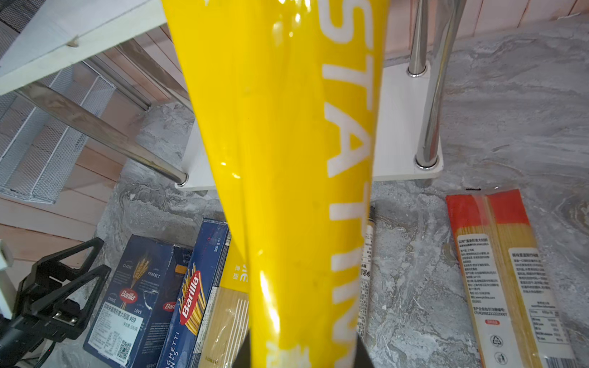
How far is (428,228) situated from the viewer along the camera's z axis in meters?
0.361

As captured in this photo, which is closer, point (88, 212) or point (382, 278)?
point (382, 278)

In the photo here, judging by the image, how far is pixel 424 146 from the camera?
0.300m

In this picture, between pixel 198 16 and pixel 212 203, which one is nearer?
pixel 198 16

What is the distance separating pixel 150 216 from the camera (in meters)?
0.602

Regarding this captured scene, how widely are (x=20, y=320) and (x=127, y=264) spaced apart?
0.180 metres

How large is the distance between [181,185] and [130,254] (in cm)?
15.8

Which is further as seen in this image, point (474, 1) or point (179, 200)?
point (179, 200)

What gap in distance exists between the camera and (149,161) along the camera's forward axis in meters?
0.438

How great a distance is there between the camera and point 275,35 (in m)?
0.053

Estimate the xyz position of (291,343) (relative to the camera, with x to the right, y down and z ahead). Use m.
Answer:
(-0.001, 0.036, 0.058)

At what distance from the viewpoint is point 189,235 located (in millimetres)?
531

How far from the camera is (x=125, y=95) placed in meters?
0.794

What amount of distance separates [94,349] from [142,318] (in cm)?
10.8

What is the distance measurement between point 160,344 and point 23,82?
15.77 inches

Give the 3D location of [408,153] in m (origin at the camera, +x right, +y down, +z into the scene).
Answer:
(0.165, -0.041, 0.347)

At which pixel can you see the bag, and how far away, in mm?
(284, 139), 56 mm

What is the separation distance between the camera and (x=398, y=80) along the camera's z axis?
1.316ft
